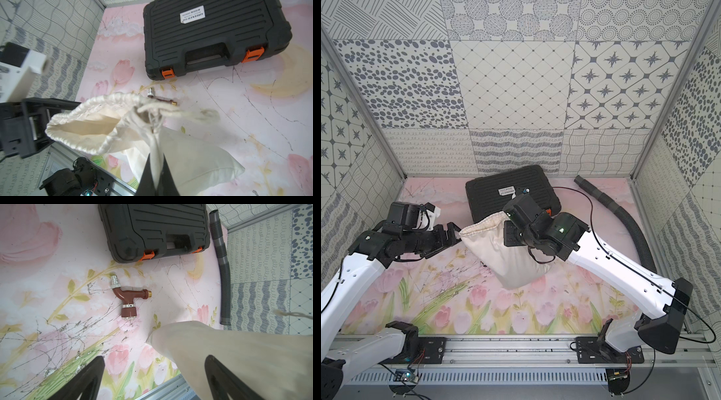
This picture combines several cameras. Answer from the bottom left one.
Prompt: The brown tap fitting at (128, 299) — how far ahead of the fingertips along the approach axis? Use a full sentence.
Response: The along-axis distance from the fingertips to the brown tap fitting at (128, 299) works out to 18.3 centimeters.

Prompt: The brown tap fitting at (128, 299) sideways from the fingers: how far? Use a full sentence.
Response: The left-right offset of the brown tap fitting at (128, 299) with respect to the end effector is 6.6 centimeters to the left.

